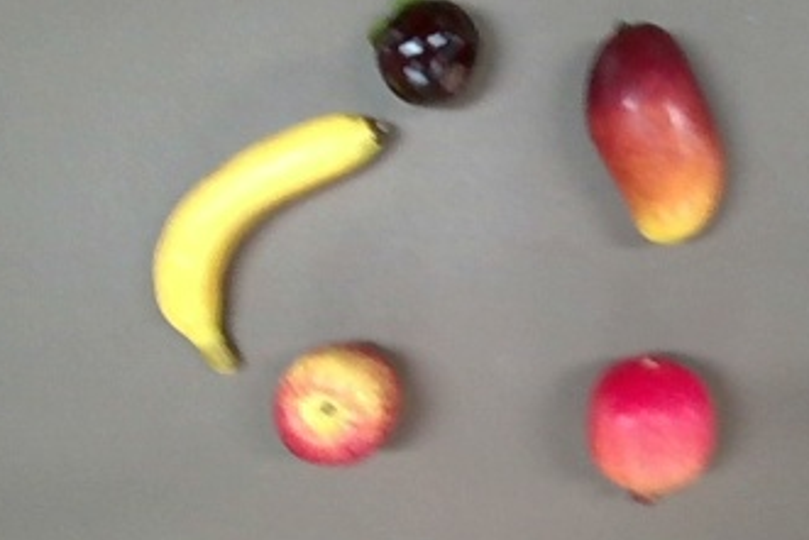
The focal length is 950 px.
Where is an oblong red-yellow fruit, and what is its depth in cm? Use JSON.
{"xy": [656, 133], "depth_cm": 50.9}
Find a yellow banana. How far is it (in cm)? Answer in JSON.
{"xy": [245, 213], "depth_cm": 57.2}
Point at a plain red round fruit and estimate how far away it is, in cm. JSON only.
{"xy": [653, 423], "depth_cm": 53.1}
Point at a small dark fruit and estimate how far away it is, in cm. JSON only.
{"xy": [426, 50], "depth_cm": 52.8}
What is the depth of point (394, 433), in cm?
61.9
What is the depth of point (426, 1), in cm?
53.2
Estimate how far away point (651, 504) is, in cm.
58.4
